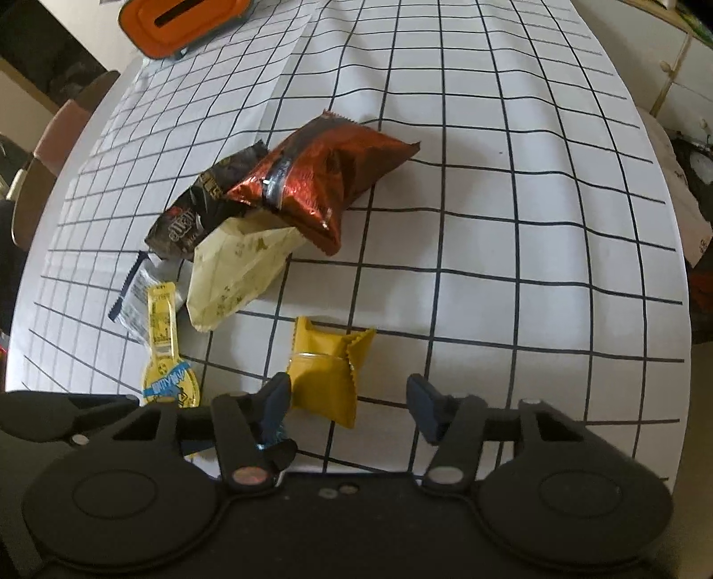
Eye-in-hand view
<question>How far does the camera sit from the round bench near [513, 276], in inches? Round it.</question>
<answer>7 in</answer>
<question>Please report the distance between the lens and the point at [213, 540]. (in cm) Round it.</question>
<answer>4 cm</answer>
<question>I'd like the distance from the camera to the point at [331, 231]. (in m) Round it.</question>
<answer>0.17 m</answer>
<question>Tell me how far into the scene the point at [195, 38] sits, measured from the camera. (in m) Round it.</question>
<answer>0.33 m</answer>
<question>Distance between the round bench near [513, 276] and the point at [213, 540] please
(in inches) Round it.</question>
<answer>7 in</answer>
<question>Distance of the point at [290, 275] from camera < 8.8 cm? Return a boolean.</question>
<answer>false</answer>
